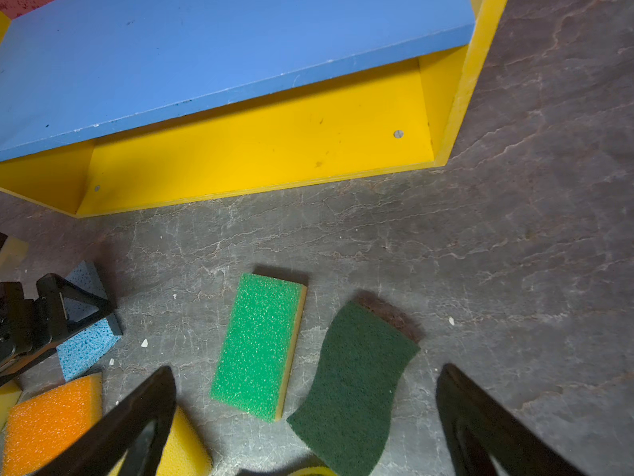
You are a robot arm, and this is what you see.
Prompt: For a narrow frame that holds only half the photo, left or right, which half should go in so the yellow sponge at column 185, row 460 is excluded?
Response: right

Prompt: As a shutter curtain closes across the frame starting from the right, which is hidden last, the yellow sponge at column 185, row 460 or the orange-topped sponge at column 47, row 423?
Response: the orange-topped sponge

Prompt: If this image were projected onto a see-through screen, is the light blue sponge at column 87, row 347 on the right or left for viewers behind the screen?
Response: right

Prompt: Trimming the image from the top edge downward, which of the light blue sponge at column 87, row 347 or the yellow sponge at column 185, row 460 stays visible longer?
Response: the yellow sponge

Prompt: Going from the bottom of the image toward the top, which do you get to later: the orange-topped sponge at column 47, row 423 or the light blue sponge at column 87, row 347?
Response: the light blue sponge

